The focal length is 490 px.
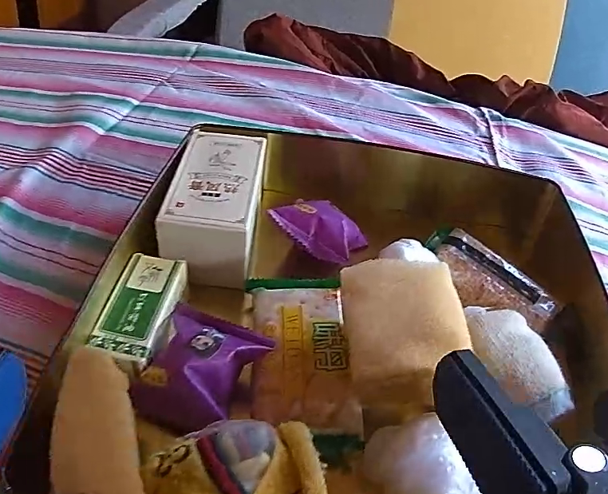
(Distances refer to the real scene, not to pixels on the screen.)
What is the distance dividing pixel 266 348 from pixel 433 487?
102 millimetres

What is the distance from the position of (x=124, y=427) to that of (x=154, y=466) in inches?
0.73

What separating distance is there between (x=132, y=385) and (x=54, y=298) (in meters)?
0.097

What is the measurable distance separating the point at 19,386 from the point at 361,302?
0.153 m

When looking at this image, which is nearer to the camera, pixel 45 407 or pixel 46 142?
pixel 45 407

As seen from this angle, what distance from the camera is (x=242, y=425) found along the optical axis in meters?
0.176

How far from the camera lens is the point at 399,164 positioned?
341 mm

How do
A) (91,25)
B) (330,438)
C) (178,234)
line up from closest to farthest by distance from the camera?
(330,438), (178,234), (91,25)

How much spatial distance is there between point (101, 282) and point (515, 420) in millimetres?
194

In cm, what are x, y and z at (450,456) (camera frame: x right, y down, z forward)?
(6.1, 8.5, 18.1)

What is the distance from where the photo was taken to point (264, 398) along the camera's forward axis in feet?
0.714

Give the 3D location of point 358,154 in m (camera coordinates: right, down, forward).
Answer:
(0.039, -0.064, 0.339)

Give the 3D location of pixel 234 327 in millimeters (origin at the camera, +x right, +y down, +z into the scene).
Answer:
(-33, 40, 236)

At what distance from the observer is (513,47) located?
0.917 metres

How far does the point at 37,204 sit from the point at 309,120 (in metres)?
0.252

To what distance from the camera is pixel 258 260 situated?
1.030ft

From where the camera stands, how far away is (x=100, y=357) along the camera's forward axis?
0.183 m

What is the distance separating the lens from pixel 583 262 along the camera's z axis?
279mm

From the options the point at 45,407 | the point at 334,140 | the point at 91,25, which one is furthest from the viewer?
the point at 91,25

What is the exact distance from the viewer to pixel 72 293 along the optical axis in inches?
10.81

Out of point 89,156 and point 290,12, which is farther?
point 290,12

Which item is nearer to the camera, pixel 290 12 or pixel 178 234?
pixel 178 234

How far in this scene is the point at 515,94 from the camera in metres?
0.525
